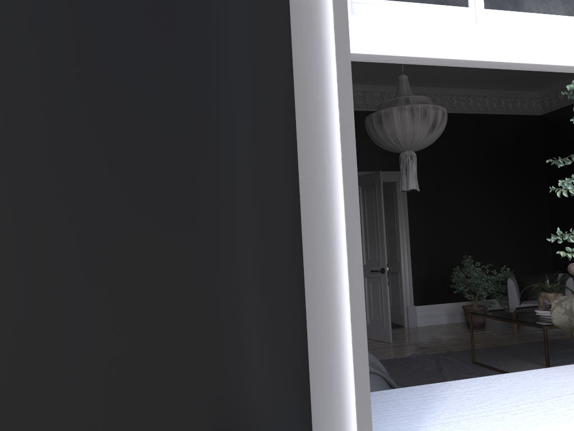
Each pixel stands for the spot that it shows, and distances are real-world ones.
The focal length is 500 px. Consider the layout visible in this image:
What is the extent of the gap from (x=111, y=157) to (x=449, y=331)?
284 inches

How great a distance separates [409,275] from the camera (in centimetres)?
804

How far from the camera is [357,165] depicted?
7.95 metres

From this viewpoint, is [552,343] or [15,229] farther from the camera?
[552,343]

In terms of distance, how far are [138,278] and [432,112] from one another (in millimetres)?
3979

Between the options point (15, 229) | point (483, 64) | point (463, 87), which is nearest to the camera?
point (15, 229)

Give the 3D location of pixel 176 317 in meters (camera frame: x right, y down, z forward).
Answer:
(-0.24, 0.20, 1.09)

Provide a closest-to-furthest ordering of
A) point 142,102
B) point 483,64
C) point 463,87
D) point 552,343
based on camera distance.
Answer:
point 142,102
point 483,64
point 552,343
point 463,87

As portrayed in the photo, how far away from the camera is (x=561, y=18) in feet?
4.76

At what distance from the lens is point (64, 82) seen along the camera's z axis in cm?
105

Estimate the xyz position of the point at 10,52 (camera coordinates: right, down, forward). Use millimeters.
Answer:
(-574, -358, 1031)

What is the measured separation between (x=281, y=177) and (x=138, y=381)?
550mm

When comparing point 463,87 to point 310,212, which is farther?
point 463,87

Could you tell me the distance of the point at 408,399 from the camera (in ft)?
4.63

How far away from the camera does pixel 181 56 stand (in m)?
1.12

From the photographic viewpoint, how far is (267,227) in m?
1.15

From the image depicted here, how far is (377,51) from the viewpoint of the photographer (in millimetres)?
1260

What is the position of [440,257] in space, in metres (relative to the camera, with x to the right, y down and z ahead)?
(2.54, 0.54, 8.24)

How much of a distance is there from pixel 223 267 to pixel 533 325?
4239 millimetres

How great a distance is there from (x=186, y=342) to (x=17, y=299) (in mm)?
353

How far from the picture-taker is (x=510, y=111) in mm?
8769

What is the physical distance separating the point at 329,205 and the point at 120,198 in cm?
45
